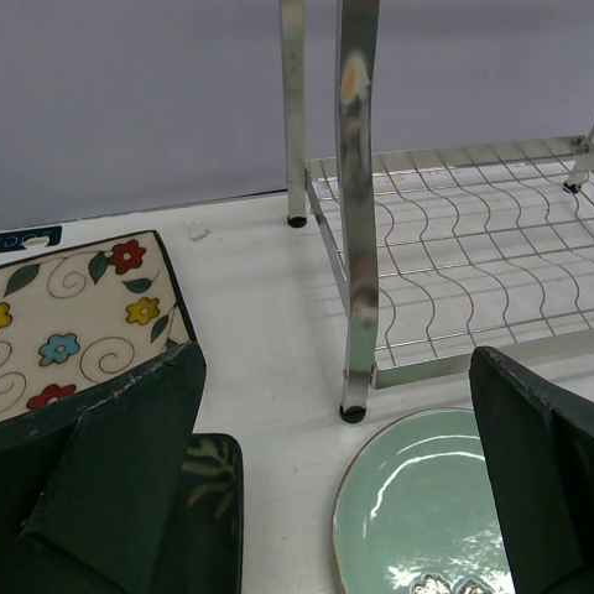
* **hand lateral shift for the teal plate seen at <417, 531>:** 5.5 cm right
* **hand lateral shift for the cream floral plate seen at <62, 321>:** 27.5 cm left
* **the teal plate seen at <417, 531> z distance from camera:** 36.4 cm
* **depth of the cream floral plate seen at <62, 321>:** 46.4 cm
